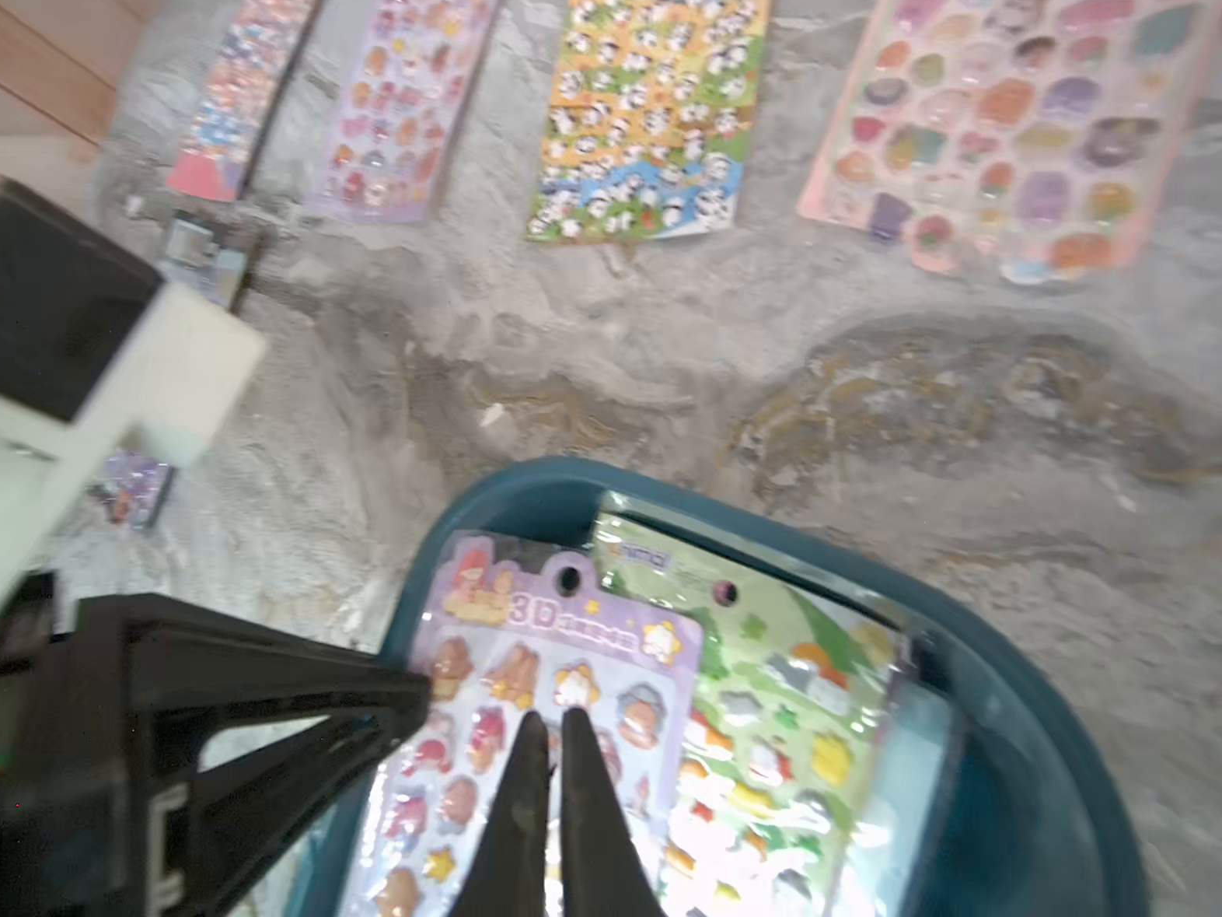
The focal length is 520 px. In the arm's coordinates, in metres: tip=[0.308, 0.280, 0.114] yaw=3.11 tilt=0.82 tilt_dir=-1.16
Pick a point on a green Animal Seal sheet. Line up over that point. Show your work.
Green Animal Seal sheet: pixel (798, 659)
Spot straight below the gripper: (643, 692)
Gap right in the picture ≈ 0.040 m
Gap up in the picture ≈ 0.009 m
Picture right, in the arm's axes = (cos(yaw), sin(yaw)) = (cos(3.11), sin(3.11)) = (-1.000, 0.032)
Picture up, in the arm's axes = (-sin(yaw), cos(yaw)) = (-0.032, -1.000)
Move = gap right * picture right + gap up * picture up = 0.040 * (-1.000, 0.032) + 0.009 * (-0.032, -1.000) = (-0.040, -0.008) m
Goal = tip + move = (0.308, 0.280) + (-0.040, -0.008) = (0.268, 0.272) m
Distance to move = sqrt((-0.040)^2 + (-0.008)^2) = 0.041 m
Lined up before the move (within 0.02 m)? 0.041 >= 0.02, so no
